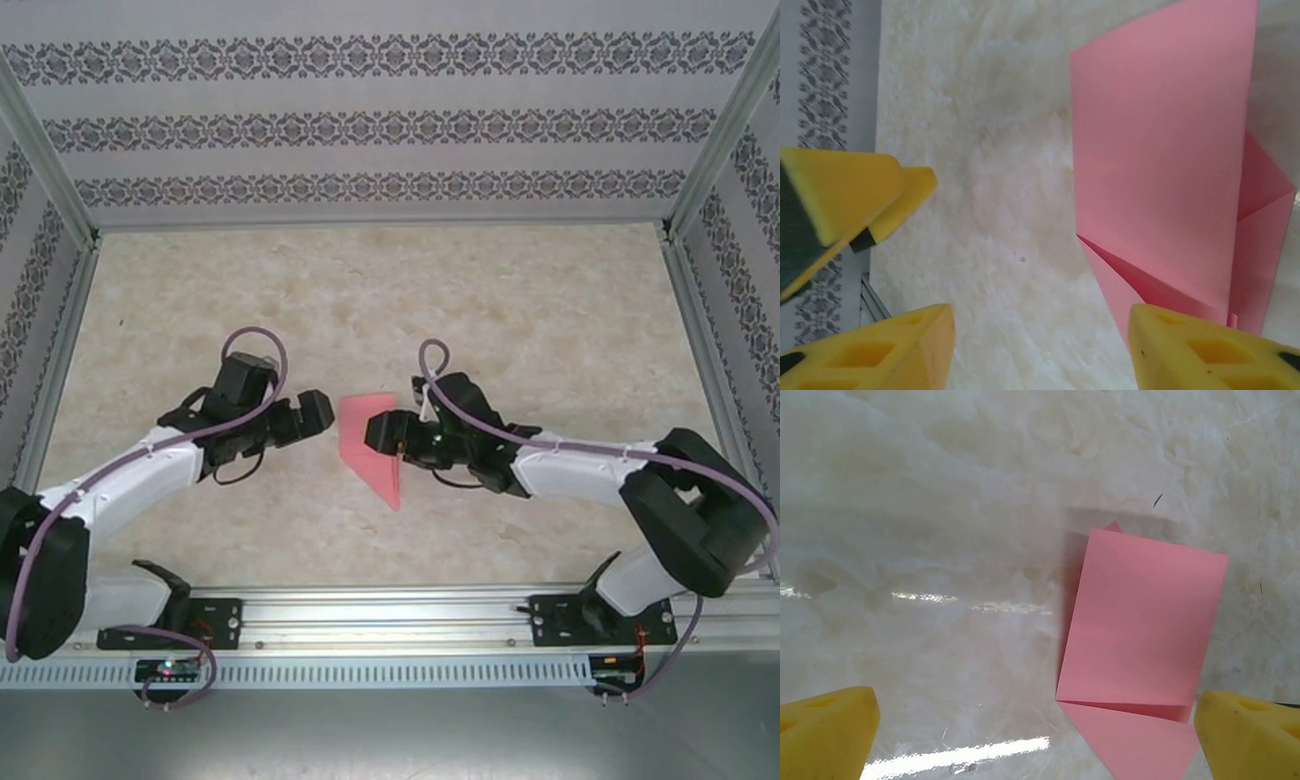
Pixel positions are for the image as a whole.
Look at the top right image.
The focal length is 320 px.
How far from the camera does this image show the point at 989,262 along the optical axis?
254mm

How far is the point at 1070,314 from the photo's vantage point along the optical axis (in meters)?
0.185

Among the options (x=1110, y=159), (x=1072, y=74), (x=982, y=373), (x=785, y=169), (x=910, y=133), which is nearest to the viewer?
(x=785, y=169)

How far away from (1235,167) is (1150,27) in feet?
0.242

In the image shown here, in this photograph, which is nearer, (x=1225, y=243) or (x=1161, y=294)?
(x=1225, y=243)

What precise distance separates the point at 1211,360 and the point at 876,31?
2.168ft

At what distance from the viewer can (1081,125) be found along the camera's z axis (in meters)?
0.177

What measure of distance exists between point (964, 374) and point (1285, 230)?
27.4 centimetres

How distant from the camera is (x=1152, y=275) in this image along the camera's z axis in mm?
141

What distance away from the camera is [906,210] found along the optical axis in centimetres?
21.3

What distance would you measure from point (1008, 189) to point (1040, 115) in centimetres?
5.9

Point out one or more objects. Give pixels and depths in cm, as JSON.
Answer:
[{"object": "paper", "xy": [1161, 162], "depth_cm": 13.7}]

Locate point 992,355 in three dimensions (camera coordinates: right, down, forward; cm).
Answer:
(-3.8, 12.4, 25.0)

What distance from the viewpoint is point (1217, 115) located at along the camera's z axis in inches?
4.64

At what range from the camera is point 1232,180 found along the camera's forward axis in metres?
0.114

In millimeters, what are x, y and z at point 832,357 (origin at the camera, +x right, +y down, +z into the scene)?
(-41, 32, 63)

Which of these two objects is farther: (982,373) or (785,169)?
(982,373)

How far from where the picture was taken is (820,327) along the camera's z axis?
0.579m
